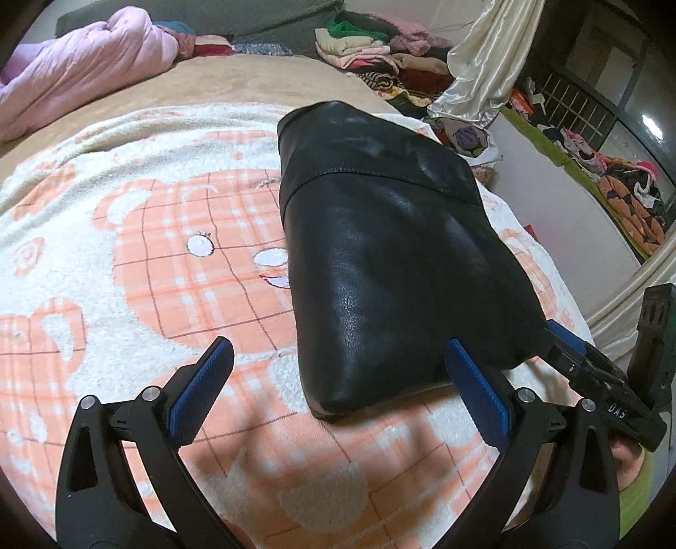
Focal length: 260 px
Is the black leather garment at pixel column 380, row 262 in front of the orange-and-white bear blanket at pixel column 140, row 262, as seen from the camera? (Y/N)
=> Y
How far are pixel column 286, row 323 and the orange-and-white bear blanket at pixel column 140, row 262 from each other?
=> ~144 millimetres
Work out how far pixel column 330, row 114 is from the camera's viewpoint.
=> About 229 millimetres.
Depth check: which is nearer the camera, pixel column 490, row 284 or pixel column 348, row 398?
=> Pixel column 348, row 398, it seems.
Estimate depth: pixel column 456, row 444.
=> 157 millimetres.
